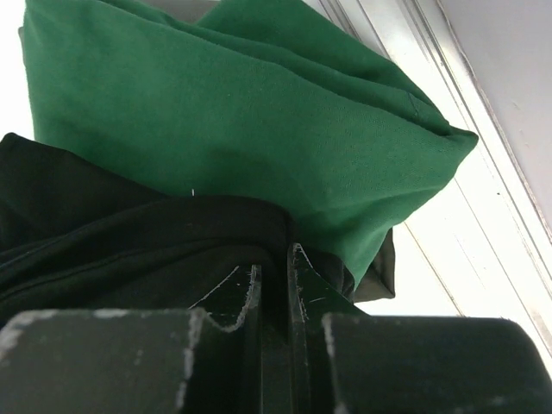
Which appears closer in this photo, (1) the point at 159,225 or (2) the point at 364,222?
(1) the point at 159,225

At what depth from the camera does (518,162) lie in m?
0.247

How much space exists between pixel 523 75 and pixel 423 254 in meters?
0.134

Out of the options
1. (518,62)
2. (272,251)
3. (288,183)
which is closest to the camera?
(272,251)

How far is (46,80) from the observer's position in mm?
147

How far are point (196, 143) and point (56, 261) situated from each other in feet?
0.254

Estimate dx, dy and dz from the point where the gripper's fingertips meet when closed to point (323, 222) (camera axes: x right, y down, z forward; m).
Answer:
(0.023, -0.010, 0.015)

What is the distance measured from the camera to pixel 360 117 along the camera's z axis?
0.146 metres

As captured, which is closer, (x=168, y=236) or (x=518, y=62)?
(x=168, y=236)

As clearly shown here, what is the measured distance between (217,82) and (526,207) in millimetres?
255

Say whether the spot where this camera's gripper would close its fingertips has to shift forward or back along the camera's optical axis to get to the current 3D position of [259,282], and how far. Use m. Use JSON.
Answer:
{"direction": "back", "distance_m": 0.052}

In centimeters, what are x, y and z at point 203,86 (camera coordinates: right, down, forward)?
(-3.2, -5.1, 14.0)

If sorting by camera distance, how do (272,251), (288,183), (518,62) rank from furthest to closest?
(518,62)
(288,183)
(272,251)

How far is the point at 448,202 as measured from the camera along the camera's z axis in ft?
0.833

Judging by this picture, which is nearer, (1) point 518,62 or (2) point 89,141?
(2) point 89,141

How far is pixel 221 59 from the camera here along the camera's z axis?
137 mm

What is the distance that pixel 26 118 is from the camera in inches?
10.31

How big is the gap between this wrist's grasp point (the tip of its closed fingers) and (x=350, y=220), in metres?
0.041

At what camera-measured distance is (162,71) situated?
0.140 meters

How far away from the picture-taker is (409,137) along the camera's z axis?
0.495ft

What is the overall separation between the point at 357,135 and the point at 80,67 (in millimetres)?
124

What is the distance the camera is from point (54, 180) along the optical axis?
0.504 feet

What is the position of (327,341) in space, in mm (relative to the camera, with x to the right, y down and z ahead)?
(5, 13, 33)

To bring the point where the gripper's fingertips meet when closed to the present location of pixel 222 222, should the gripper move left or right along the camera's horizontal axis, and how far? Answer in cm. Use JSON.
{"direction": "left", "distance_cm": 2.3}

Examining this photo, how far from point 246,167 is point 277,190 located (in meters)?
0.018

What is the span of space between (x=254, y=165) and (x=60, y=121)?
93mm

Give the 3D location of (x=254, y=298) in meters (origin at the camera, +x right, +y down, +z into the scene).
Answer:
(-0.006, 0.022, 0.085)
